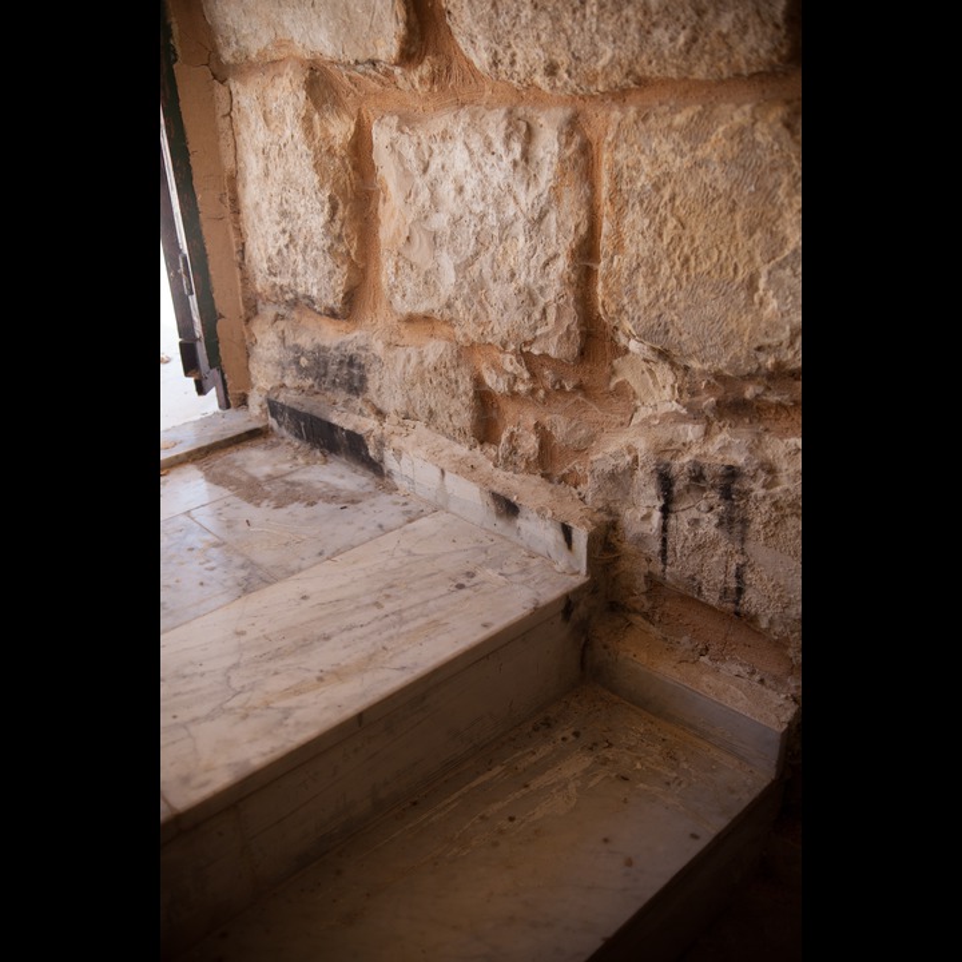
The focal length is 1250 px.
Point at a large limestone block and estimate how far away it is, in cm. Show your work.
Location: (706, 234)
Endpoints: (692, 108), (719, 370)
Apparent size = √((719 - 692)² + (370 - 108)²) = 263 px
Real size ≈ 32.0 cm
Distance = focal length · real size / apparent size = 1250 · 32.0 / 263 = 152.1 cm
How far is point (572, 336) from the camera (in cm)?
171.7
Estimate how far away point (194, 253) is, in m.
2.222
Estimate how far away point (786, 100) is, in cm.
141.7
